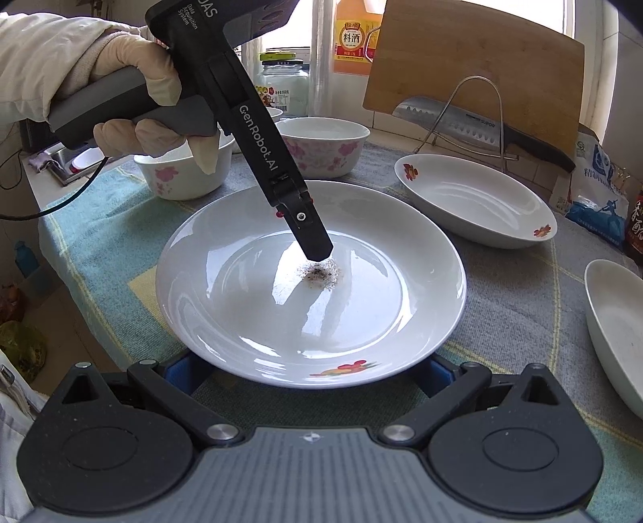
The distance from the camera to the surface at (244,417) is 127 mm.
The camera sees the knife @ (474,124) at a depth of 354 mm.
The camera is separated from the surface at (215,190) by 297 mm.
The range from the camera to the board @ (479,61) is 317 mm.
The distance between the lens and the surface at (304,323) is 152 mm.
The depth of the surface at (173,313) is 121 mm.
Of the surface at (549,386) and the surface at (181,365), the lower depth value goes to the surface at (549,386).
